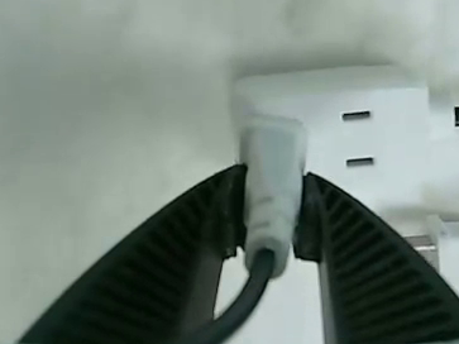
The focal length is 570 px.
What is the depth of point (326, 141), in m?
0.148
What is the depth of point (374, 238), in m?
0.107
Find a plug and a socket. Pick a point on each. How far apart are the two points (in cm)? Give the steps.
Plug: pixel (268, 157), depth ≈ 12.8 cm
Socket: pixel (349, 106), depth ≈ 14.5 cm
Offset in the image plane ≈ 2.3 cm
Depth offset = 14.5 - 12.8 = 1.7 cm
Total distance = √(offset in the image plane² + depth offset²) = √(2.3² + 1.7²) = 2.9 cm
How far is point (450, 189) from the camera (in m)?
0.161
